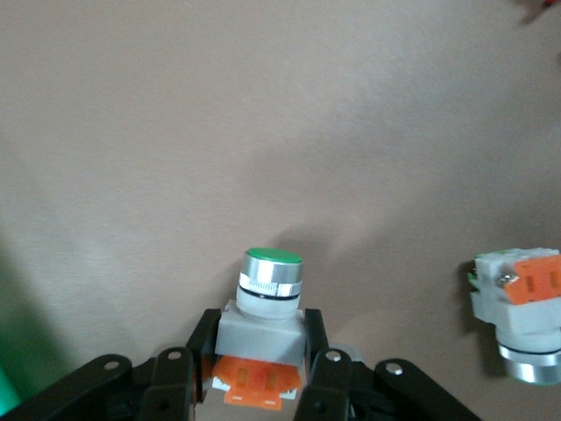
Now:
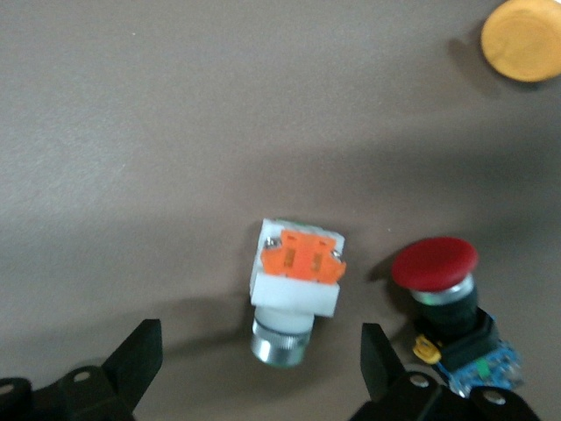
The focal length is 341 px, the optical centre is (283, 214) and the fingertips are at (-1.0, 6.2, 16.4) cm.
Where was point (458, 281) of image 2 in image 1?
out of view
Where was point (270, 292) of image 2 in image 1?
[525, 320]
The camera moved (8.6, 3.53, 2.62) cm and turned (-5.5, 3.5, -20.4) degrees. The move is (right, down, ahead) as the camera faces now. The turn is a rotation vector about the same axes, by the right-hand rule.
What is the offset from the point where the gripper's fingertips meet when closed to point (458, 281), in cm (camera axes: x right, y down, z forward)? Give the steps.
In image 1: out of view, so can't triangulate
Estimated depth ≈ 14.7 cm
Right of the camera = (x - centre x) · depth / focal length = (458 - 283) · 14.7 / 341 = 7.5 cm
Down from the camera = (y - centre y) · depth / focal length = (281 - 214) · 14.7 / 341 = 2.9 cm
Offset = (right, down, depth) - fingertips = (7.5, 2.9, 14.7) - (-1.0, 6.2, 16.4) = (8.5, -3.3, -1.7) cm
Would the fingertips close on that exact spot? no
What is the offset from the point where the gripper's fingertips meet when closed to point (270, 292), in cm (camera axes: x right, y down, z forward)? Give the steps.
In image 1: (525, 320)
Lens distortion: small
Corrected for the turn = (525, 320) rotated by (5.5, -3.5, 20.4) degrees = (446, 351)
Parallax in x = 446 - 270 = 176 px
Pixels from centre = 446 - 283 = 163 px
Depth = (focal length · move right - pixels from centre · move ahead) / parallax = (341 · 8.6 - 163 · 2.62) / 176 = (2932.6 - 427.06) / 176 = 2505.54 / 176 = 14.2 cm
Right of the camera = (x - centre x) · depth / focal length = (270 - 283) · 14.2 / 341 = -0.5 cm
Down from the camera = (y - centre y) · depth / focal length = (292 - 214) · 14.2 / 341 = 3.2 cm
Offset = (right, down, depth) - fingertips = (-0.5, 3.2, 14.2) - (-1.0, 6.2, 16.4) = (0.5, -3.0, -2.2) cm
Would the fingertips close on that exact spot? no
